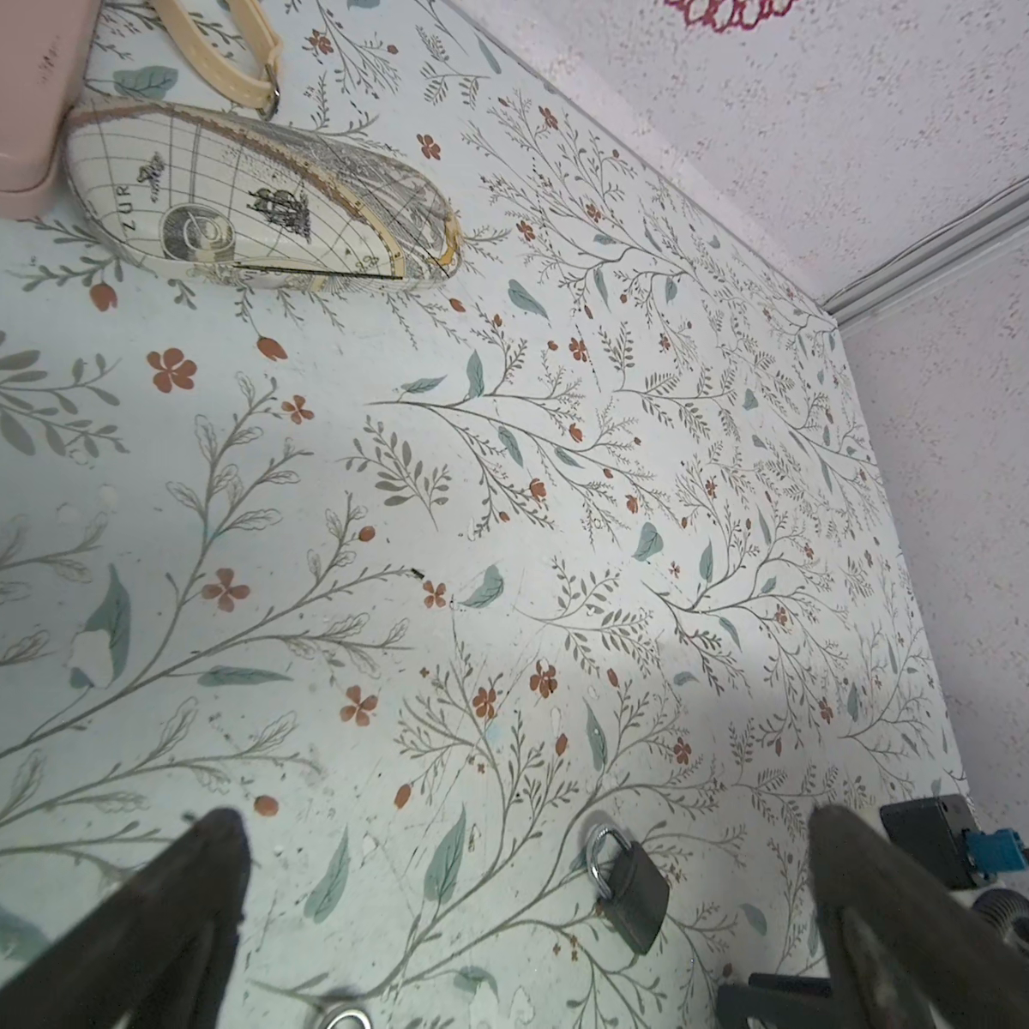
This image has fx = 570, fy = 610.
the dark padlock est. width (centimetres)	3.0
